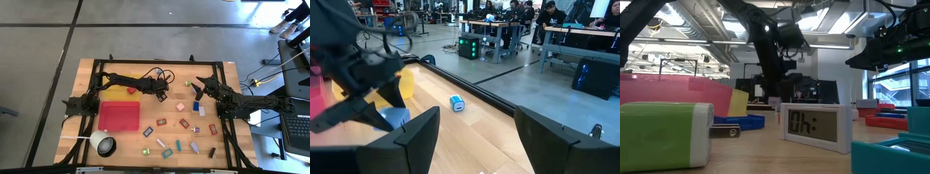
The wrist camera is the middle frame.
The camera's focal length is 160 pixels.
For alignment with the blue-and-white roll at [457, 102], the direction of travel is left.
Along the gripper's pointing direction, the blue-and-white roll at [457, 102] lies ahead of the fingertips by 247 mm.
